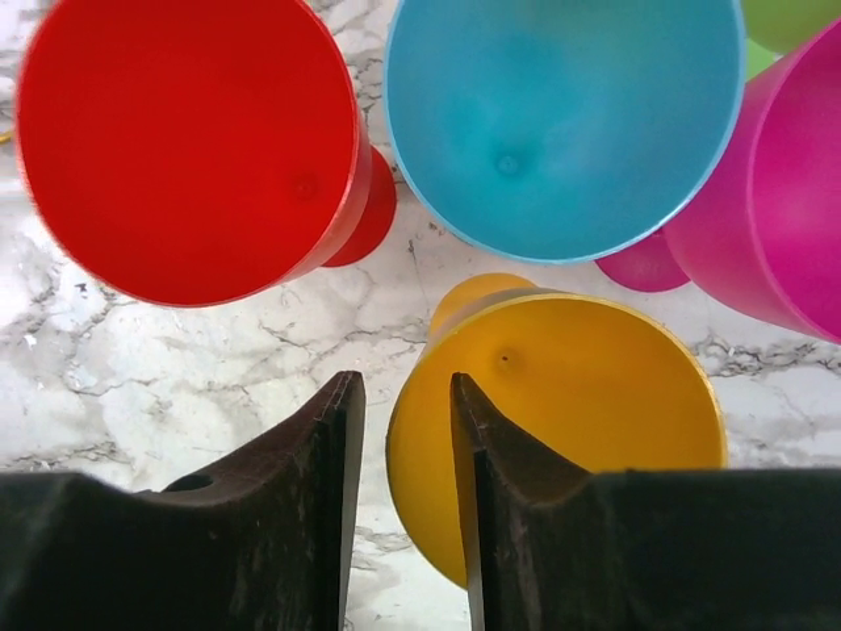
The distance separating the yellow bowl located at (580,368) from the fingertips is 62 mm.
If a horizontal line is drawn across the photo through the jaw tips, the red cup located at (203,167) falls above it.
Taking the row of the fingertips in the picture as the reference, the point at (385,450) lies below it.
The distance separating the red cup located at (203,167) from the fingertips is 106 mm.
